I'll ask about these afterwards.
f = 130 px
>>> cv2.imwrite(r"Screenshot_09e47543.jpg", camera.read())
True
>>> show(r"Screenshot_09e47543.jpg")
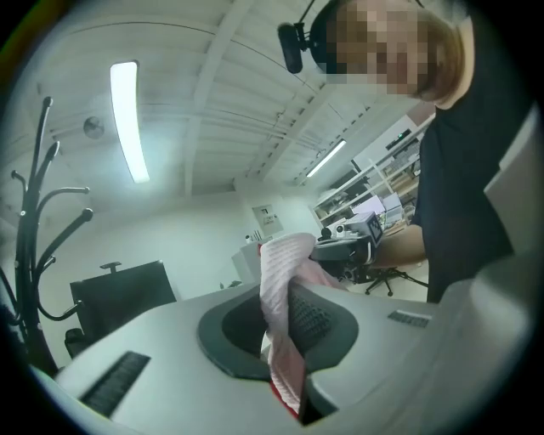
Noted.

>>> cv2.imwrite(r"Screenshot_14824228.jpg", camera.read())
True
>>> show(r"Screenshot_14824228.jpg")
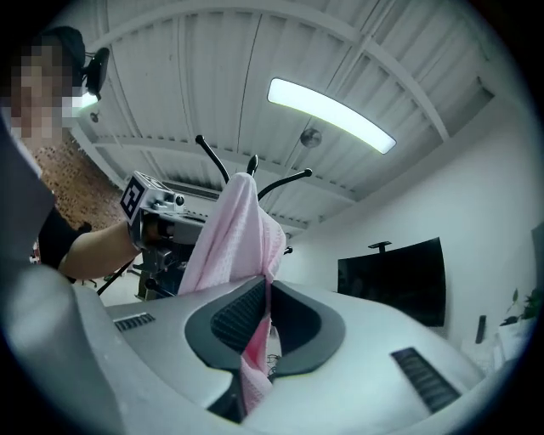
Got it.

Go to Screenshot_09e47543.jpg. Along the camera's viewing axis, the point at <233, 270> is 6 feet out.
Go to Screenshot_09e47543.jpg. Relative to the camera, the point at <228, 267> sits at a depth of 6 feet.
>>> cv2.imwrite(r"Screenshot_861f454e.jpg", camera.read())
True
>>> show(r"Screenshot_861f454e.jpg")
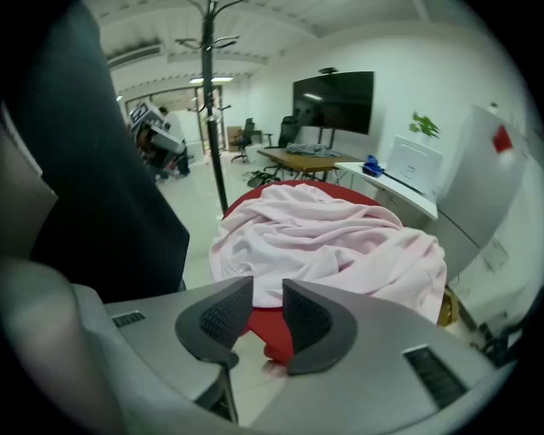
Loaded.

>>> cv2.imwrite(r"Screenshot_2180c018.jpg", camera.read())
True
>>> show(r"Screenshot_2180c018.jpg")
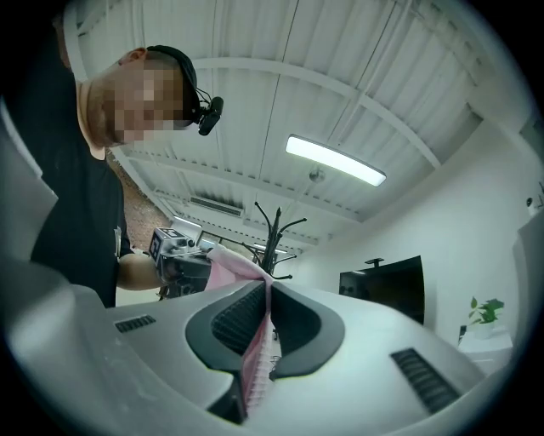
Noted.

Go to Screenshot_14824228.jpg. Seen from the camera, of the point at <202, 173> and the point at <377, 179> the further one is the point at <202, 173>.
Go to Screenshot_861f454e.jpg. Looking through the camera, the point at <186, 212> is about 5 feet away.
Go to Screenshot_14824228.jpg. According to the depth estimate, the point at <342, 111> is 2 feet from the camera.
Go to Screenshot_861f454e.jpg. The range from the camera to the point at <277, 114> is 8 feet.
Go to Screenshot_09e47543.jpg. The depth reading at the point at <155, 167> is 4 feet.
